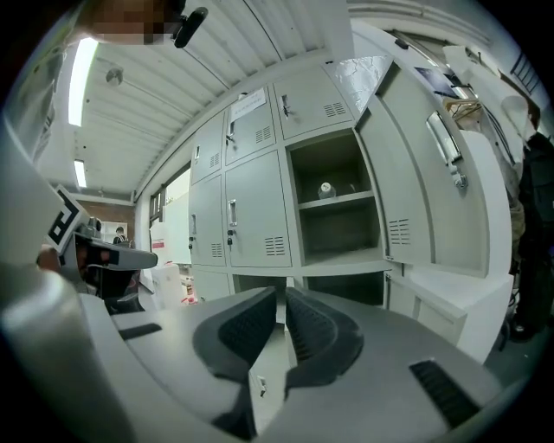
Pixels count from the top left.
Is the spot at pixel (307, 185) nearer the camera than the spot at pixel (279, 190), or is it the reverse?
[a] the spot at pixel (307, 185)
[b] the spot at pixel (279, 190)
b
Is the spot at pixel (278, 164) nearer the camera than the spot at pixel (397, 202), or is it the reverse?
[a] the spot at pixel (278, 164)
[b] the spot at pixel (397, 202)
b
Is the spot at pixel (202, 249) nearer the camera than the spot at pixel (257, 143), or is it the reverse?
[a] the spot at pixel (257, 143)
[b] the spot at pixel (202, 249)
a
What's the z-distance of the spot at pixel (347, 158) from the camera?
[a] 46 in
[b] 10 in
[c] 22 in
c
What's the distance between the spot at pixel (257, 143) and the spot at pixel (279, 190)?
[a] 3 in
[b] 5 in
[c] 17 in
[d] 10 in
d
